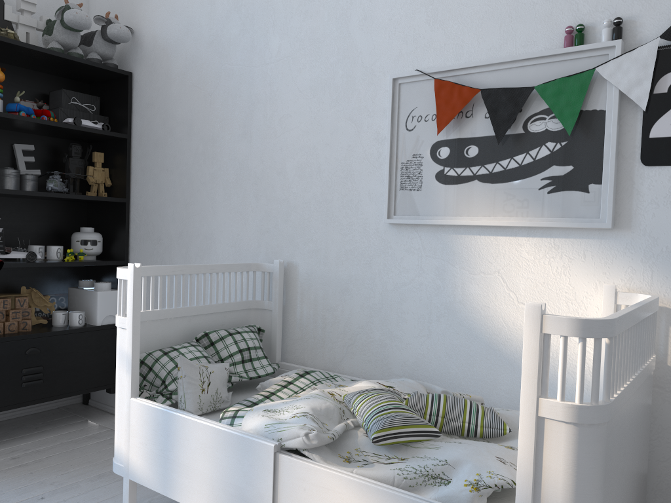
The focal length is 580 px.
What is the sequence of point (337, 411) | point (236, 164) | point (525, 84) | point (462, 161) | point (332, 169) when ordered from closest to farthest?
point (337, 411) < point (525, 84) < point (462, 161) < point (332, 169) < point (236, 164)

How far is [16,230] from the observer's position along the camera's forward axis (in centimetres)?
272

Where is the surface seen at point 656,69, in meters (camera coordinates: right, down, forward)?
(0.82, -0.48, 1.48)

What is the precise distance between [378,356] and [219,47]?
1450mm

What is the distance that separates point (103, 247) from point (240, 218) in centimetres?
95

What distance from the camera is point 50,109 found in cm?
272

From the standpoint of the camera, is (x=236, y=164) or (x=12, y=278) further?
(x=12, y=278)

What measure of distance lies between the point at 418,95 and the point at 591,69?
0.52 meters

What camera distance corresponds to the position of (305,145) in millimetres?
2177

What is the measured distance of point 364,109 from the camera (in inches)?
79.4

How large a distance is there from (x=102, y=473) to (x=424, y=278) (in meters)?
1.43

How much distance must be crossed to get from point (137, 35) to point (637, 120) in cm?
225

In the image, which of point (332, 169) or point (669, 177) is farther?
point (332, 169)

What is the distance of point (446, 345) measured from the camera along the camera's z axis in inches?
72.7

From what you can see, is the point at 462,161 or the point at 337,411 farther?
the point at 462,161

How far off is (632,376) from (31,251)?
2423 millimetres

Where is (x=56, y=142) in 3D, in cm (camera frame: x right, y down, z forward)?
(-137, -56, 285)

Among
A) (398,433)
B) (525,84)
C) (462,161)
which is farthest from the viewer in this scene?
(462,161)

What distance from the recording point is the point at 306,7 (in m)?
2.16

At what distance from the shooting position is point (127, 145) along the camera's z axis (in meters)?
2.79

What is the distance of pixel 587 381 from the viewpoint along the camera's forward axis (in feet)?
5.24

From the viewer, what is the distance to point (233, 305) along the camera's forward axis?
217 cm

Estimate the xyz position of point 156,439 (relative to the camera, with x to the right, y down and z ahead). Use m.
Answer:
(-0.50, 0.51, 1.62)
